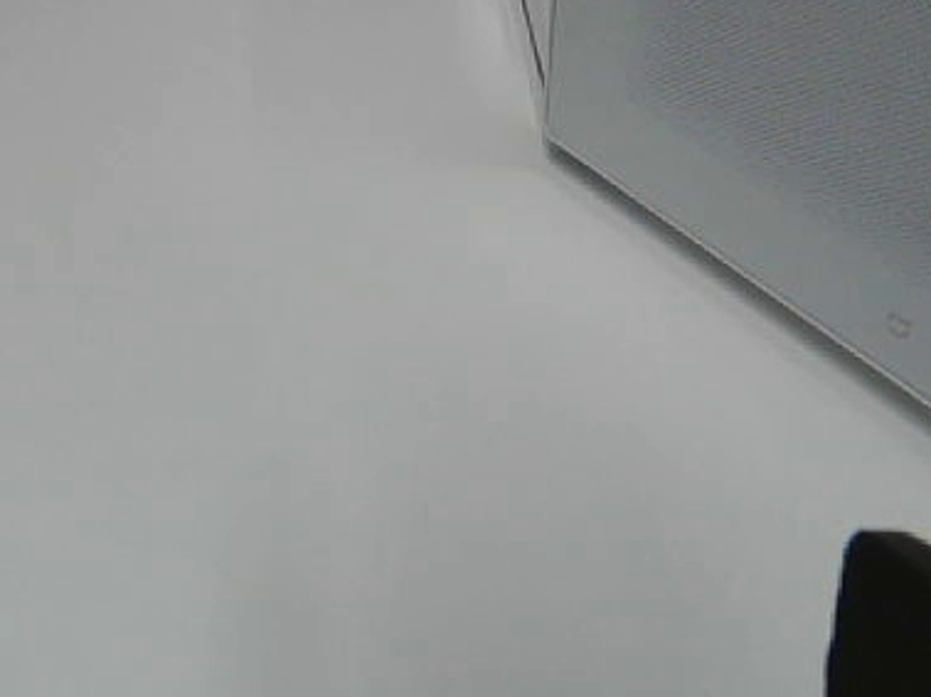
Along the direction of approach, how far does the microwave at (833, 3) lie ahead of the tips, in centimeters? -> 26.6 centimetres
Which way should you move, and how far in each direction, so you point directly at the microwave at (833, 3), in centimeters? -> right: 14.8 centimetres; up: 2.9 centimetres
